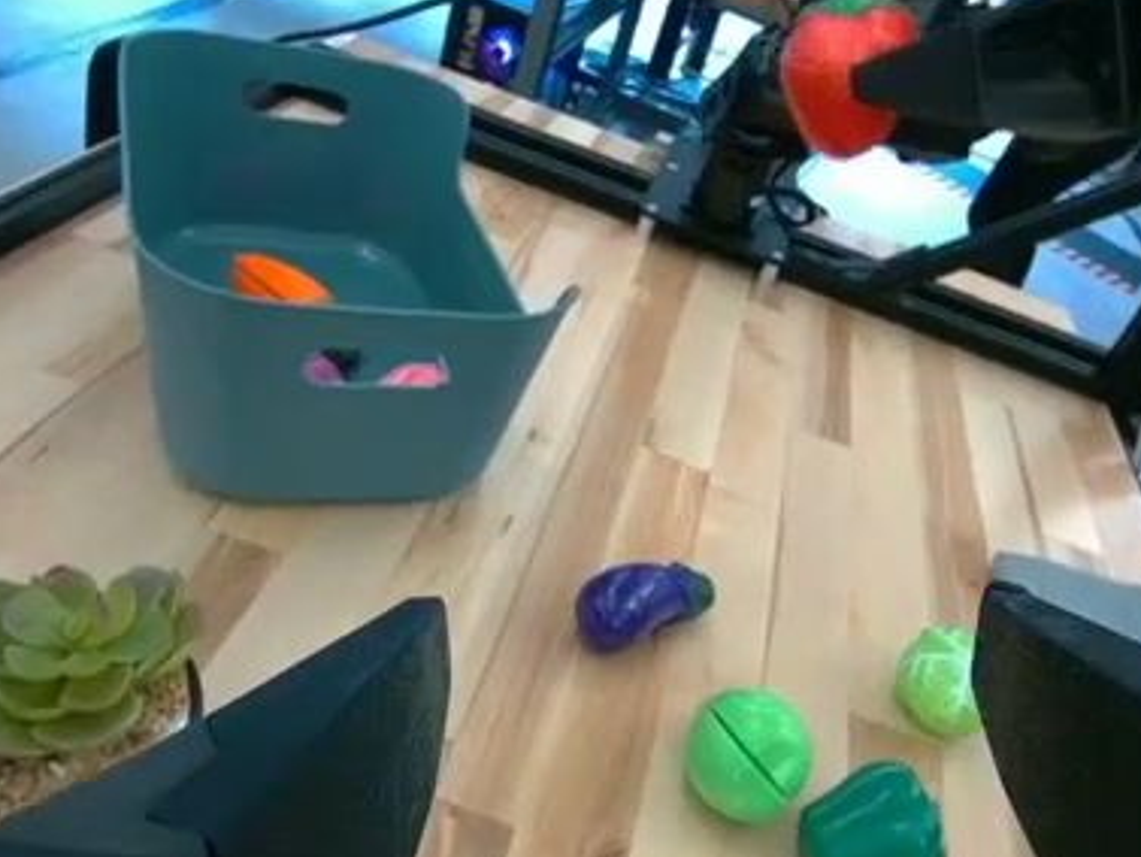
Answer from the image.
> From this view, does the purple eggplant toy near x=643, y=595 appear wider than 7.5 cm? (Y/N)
N
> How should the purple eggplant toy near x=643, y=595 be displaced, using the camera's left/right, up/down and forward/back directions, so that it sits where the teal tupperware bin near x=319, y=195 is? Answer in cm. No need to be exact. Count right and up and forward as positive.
[-20, +23, +17]
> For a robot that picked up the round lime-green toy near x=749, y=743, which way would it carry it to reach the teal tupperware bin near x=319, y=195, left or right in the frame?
left
